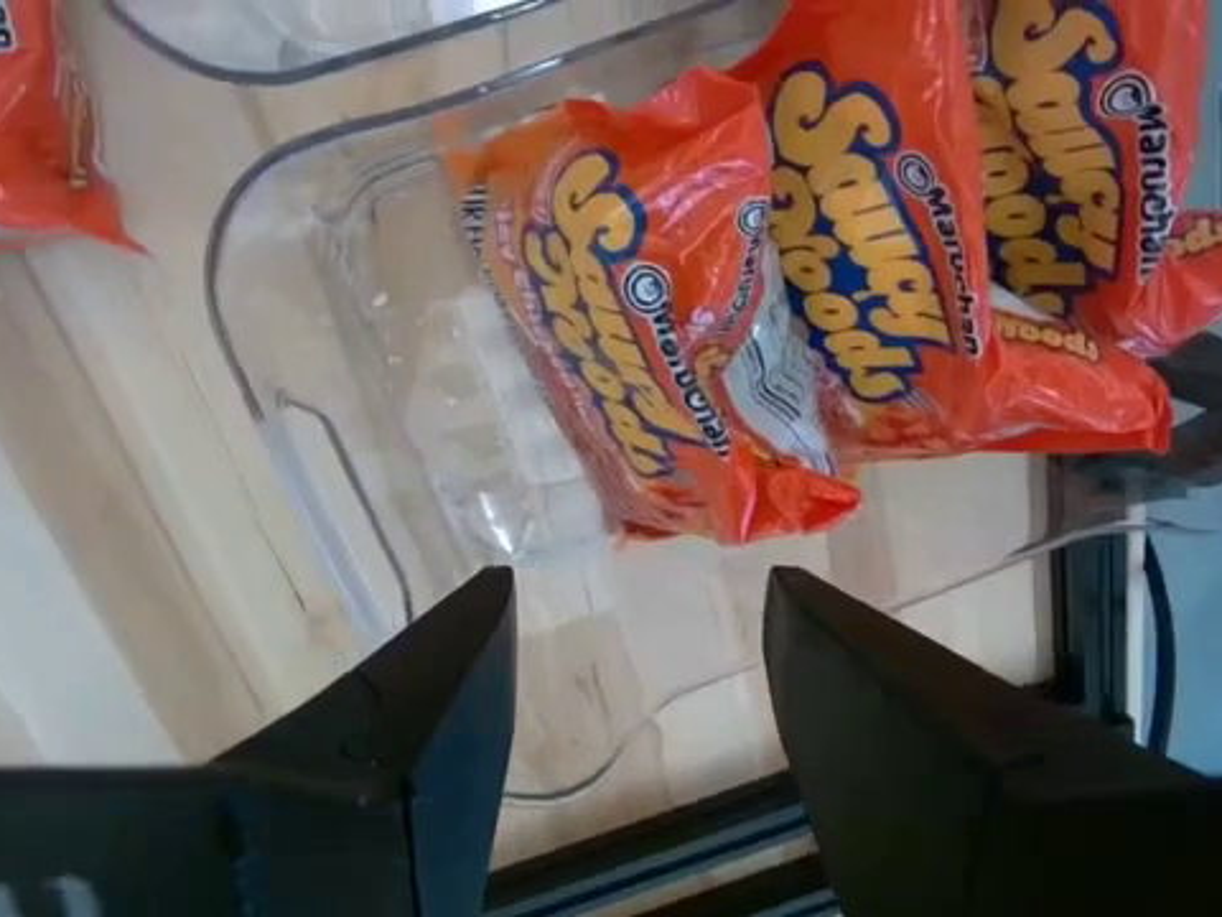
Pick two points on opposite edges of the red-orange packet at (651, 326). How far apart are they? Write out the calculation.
True span ≈ 11.4 cm
Opposite edges: (596, 102), (703, 533)
Apparent span = √((703 − 596)² + (533 − 102)²) = 444 px
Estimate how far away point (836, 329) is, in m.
0.218
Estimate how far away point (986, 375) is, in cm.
19.0
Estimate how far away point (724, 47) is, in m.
0.252
